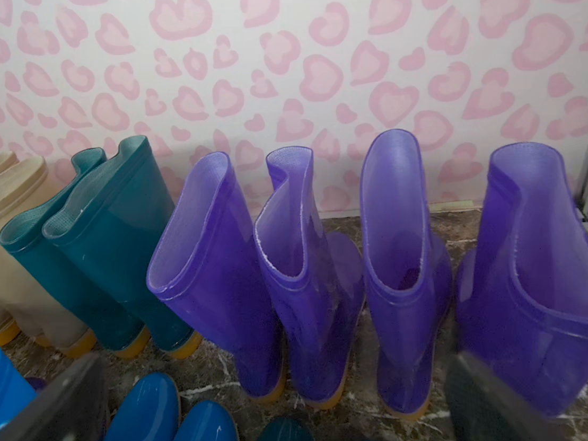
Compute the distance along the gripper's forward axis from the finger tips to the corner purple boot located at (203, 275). 16.4 cm from the fingertips.
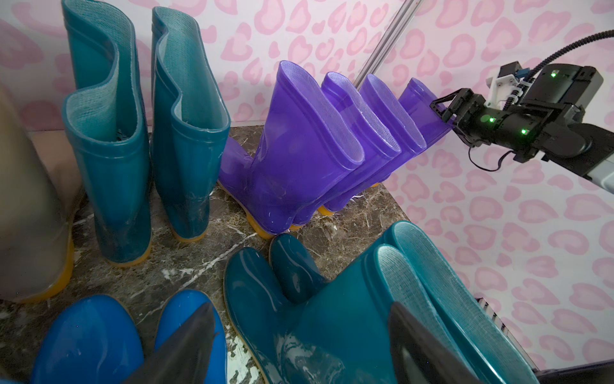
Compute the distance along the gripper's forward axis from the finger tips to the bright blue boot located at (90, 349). 7.4 cm from the fingertips.
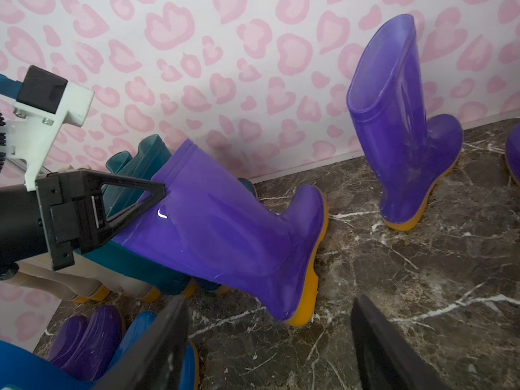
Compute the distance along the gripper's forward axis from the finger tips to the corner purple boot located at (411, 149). 25.3 cm from the fingertips.
